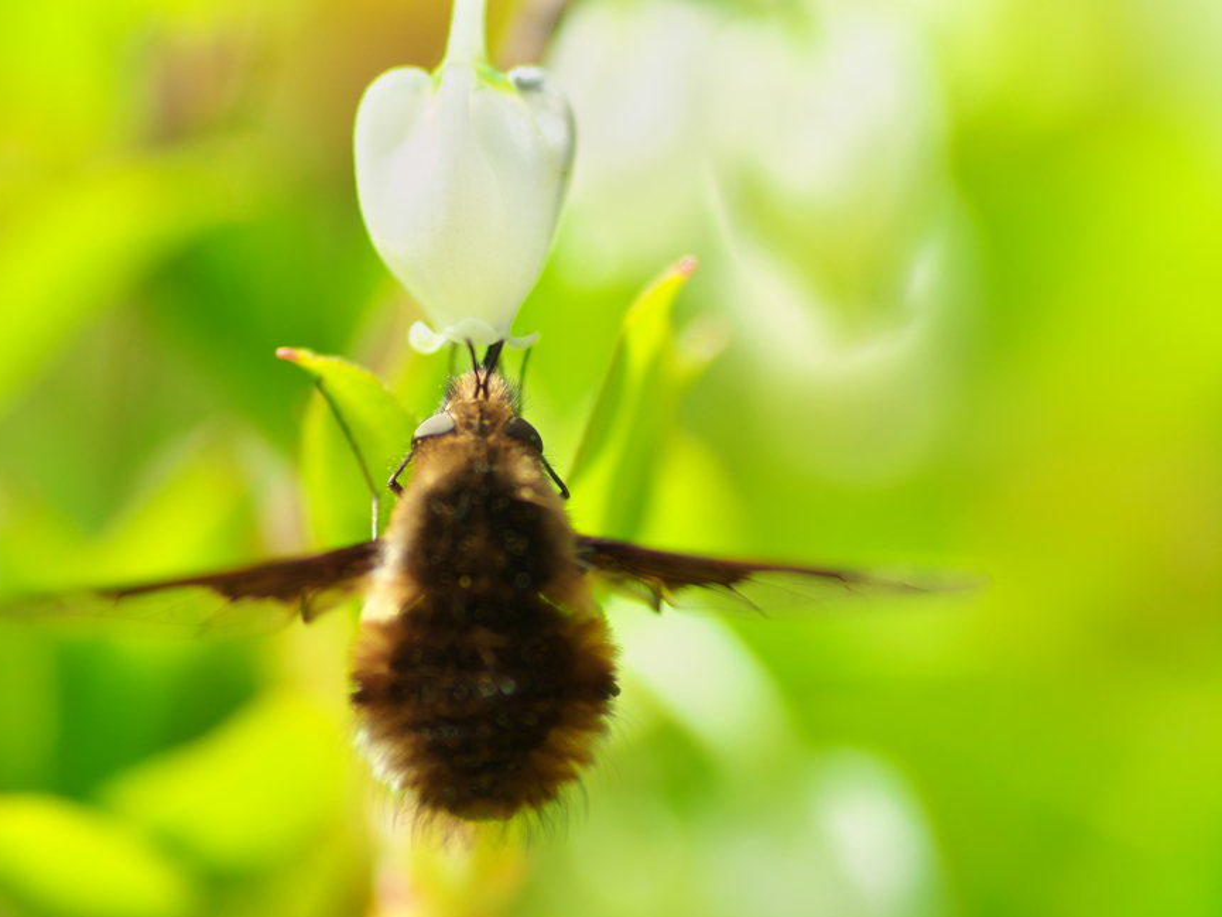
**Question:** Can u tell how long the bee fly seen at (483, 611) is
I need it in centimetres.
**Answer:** 2.2 centimeters end to end.

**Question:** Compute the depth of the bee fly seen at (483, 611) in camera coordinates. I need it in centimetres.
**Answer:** Roughly 5.0 centimeters from the viewpoint.

